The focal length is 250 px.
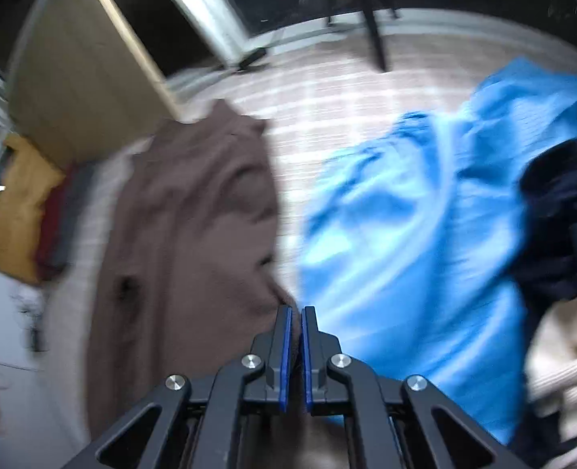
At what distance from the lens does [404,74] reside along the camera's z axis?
209mm

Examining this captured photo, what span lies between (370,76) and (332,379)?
281 mm

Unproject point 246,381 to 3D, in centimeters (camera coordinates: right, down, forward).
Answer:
(-1.3, 4.4, 6.5)

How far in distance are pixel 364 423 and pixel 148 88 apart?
0.421m

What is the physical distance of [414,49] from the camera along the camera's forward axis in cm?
22.2

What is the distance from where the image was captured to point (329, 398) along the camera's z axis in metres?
0.061

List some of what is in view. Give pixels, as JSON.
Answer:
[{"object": "brown garment", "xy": [191, 229]}, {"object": "bright blue garment", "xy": [417, 237]}]

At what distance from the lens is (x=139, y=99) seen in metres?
0.292

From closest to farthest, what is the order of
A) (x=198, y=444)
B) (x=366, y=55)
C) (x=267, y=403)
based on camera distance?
(x=198, y=444) < (x=267, y=403) < (x=366, y=55)

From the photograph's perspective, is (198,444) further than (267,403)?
No

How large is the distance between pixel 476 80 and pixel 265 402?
321 mm

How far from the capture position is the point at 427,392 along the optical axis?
2.07 inches

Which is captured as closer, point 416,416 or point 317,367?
point 416,416

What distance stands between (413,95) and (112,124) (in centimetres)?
44.5

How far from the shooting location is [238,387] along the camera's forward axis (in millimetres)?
60

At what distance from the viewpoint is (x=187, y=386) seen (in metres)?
0.061

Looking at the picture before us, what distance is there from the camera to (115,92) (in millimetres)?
269

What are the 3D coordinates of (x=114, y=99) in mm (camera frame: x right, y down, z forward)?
(-277, -217, 280)
